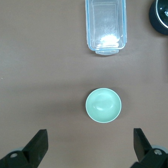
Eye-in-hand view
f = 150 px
For the fingertips to be even with the green bowl at (x=103, y=105), the arm must advance 41.3 cm.
The arm's lateral step to align the jaws with the green bowl at (x=103, y=105) is 2.8 cm to the right.
